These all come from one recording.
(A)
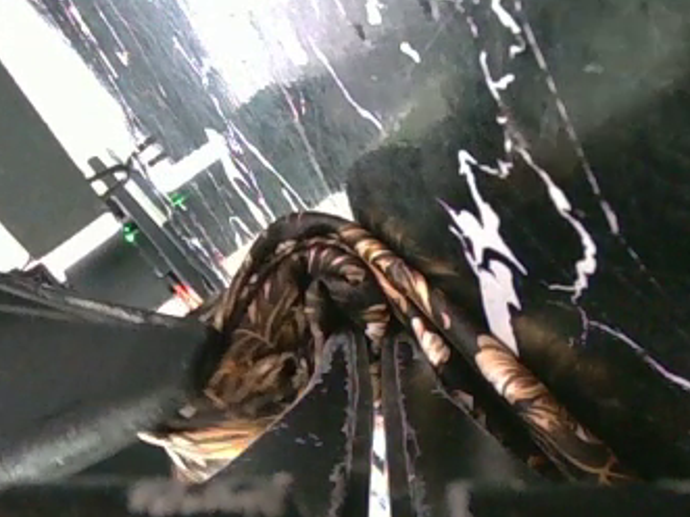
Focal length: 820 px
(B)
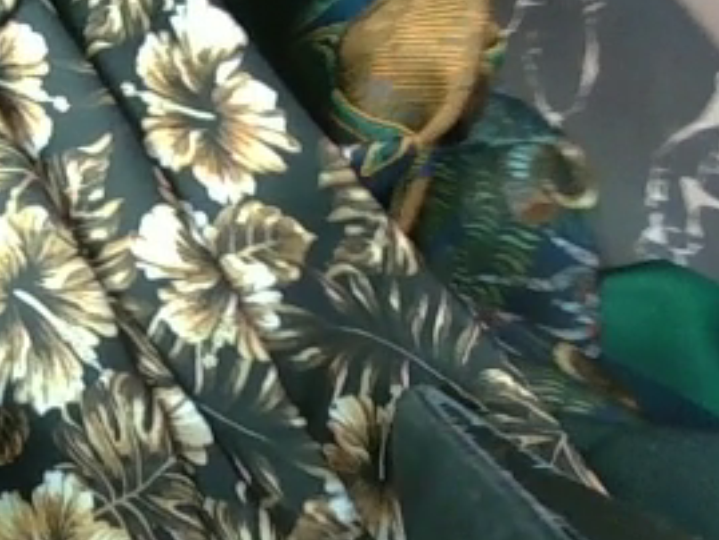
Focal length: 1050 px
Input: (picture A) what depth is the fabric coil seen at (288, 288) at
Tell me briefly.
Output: Roughly 0.147 metres.
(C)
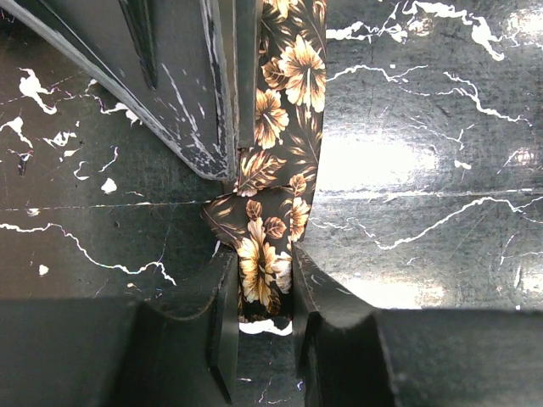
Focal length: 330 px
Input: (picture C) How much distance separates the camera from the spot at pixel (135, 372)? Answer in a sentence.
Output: The spot at pixel (135, 372) sits about 0.036 metres away.
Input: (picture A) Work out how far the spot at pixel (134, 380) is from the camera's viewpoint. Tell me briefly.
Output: 0.128 metres.
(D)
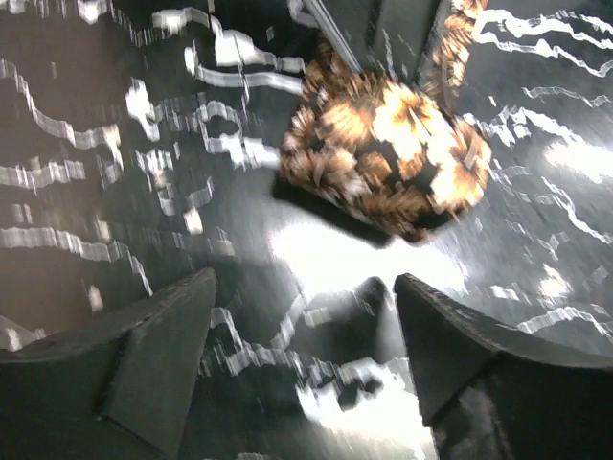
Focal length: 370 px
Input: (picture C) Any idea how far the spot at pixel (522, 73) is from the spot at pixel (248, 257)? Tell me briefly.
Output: Approximately 0.158 metres.
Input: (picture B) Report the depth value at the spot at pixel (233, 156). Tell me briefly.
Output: 0.131 metres, roughly.
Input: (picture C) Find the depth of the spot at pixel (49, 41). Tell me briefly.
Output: Approximately 0.087 metres.
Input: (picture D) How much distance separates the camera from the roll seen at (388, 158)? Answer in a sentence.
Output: The camera is 0.125 metres from the roll seen at (388, 158).
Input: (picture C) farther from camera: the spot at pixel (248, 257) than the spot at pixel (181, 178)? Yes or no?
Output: no
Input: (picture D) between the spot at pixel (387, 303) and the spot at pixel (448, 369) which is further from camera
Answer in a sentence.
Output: That would be the spot at pixel (387, 303).
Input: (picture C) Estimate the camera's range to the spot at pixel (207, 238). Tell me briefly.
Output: Roughly 0.153 metres from the viewpoint.
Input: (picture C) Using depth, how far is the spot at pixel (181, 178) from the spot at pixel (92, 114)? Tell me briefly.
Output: Around 0.049 metres, point to point.
